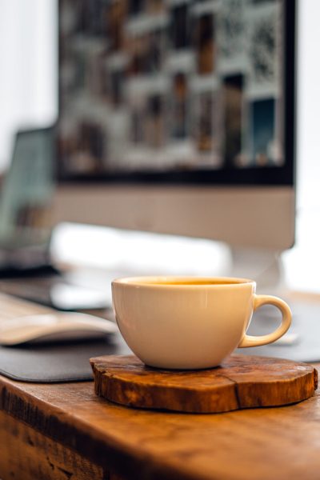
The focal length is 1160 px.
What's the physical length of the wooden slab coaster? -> 143 mm
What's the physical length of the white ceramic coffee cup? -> 116 mm
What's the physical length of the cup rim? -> 102 mm
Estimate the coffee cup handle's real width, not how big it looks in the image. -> 37 mm
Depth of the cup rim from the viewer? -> 840 mm
